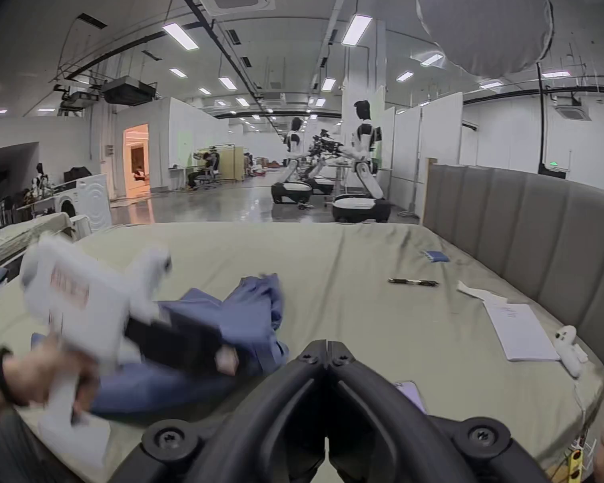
**Compute the depth of point [497, 175] in camera coordinates. (in m)**
Around 0.56 meters.

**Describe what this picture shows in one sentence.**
A black gripper points over a bed-like surface with crumpled blue fabric, a pen and white paper on it, while a hand holds a blurred white and black device at the left and white and black robots stand in a large workshop behind.

**Please report the distance between the lens and the pen at [411, 282]. (in m)**
Estimated at 0.56 meters.

**What depth would a depth sensor at the camera report for point [270, 147] in m?**
7.82 meters, roughly.

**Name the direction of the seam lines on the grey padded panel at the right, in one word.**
Vertical

